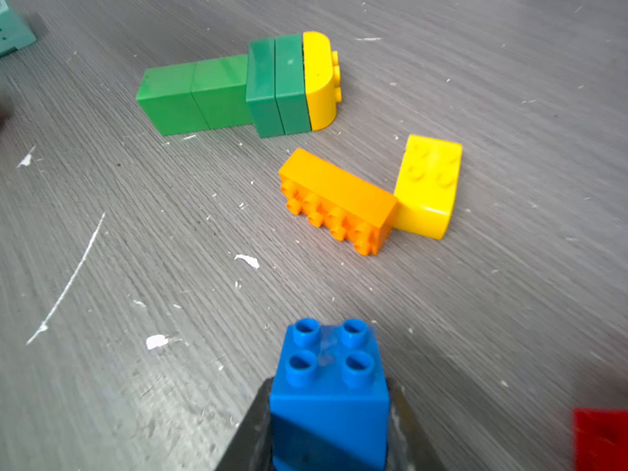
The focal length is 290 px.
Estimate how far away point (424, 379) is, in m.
0.133
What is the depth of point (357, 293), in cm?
15.4
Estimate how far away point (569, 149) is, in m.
0.187
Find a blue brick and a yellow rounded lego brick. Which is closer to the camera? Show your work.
Blue brick: pixel (328, 398), depth ≈ 7.5 cm
Yellow rounded lego brick: pixel (322, 72), depth ≈ 19.1 cm
Comparison: 7.5 < 19.1
Closer to the camera: blue brick
